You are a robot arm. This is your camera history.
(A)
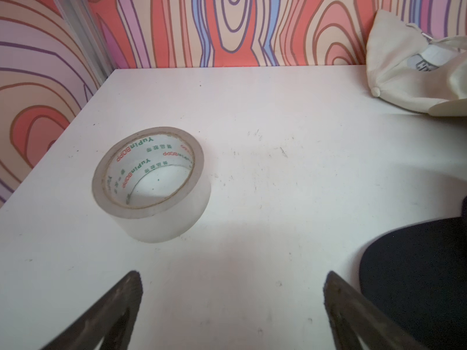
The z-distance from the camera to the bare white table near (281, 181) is 21.2cm.
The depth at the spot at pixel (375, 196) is 19.9cm.
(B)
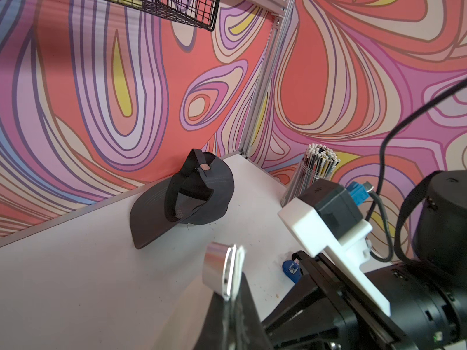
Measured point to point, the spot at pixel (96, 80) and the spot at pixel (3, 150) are 17.8cm apart.
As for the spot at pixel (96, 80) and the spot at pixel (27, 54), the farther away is the spot at pixel (96, 80).
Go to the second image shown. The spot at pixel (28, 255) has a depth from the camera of 33.3cm.
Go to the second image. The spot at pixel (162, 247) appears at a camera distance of 40.6cm.
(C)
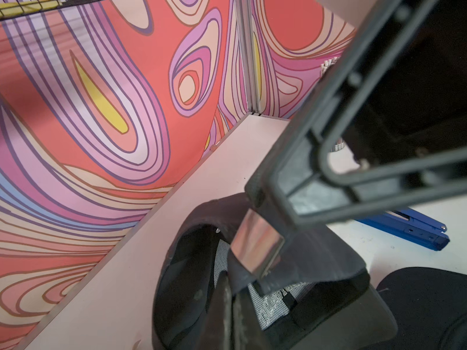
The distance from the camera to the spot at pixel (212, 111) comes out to 60.8cm.
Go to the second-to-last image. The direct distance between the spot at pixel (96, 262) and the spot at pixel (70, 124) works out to 24.4cm.
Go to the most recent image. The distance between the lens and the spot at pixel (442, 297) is 24.1cm.
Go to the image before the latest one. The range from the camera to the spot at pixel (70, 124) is 35.6cm.
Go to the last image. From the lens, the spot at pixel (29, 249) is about 33.2cm away.
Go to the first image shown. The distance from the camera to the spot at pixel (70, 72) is 33.1cm.
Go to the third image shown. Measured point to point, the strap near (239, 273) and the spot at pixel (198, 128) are 53.7cm apart.
